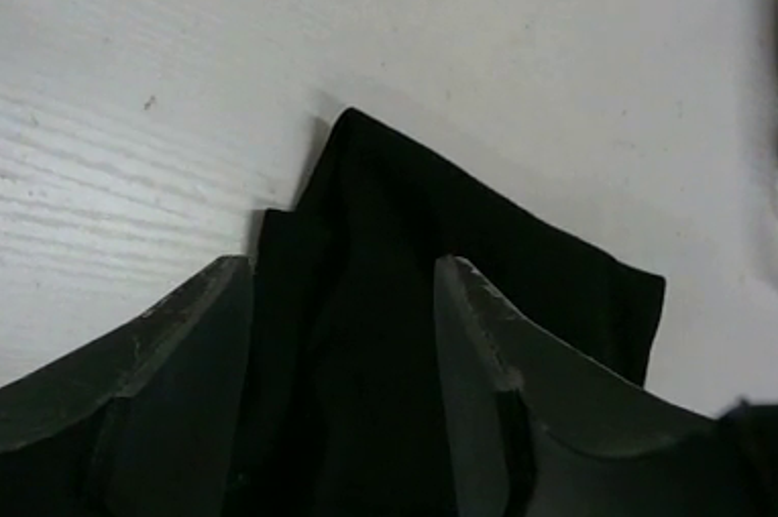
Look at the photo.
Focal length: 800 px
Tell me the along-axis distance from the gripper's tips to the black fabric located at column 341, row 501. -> 1.2 cm
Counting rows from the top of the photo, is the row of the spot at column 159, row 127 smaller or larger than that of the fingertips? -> smaller
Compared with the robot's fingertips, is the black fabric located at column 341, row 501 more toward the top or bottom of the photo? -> bottom
